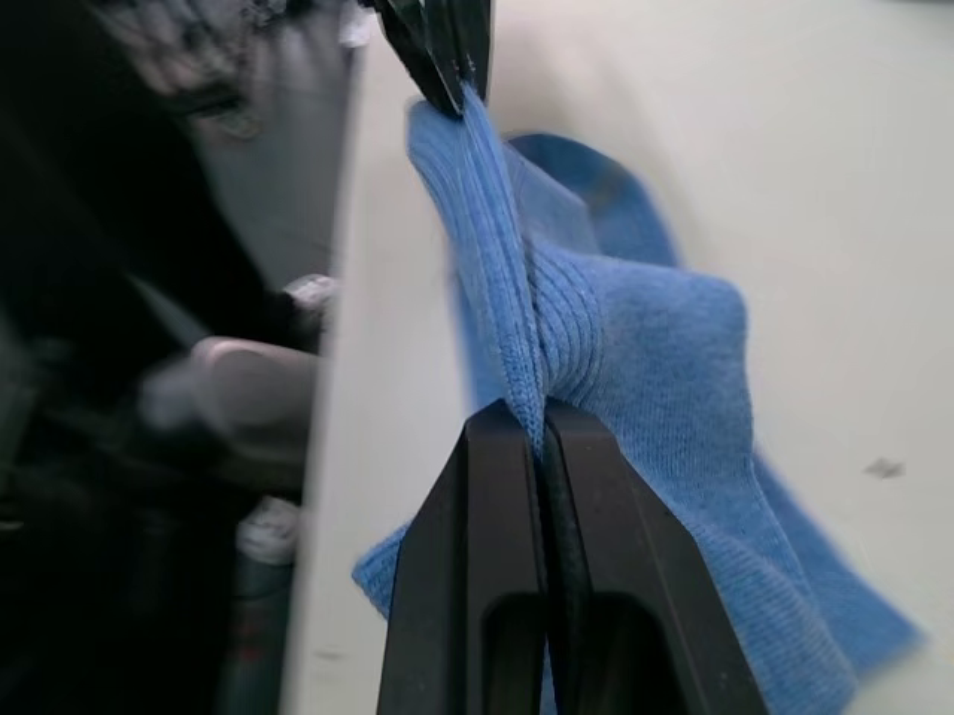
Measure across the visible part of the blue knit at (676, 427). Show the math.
Physical span ≈ 17.3 cm
Edge pixels: (410, 131), (885, 658)
Span in the image = √((885 - 410)² + (658 - 131)²) = 709 px
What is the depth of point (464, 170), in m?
0.13
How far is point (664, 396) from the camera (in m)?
0.12
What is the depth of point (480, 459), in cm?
7.3
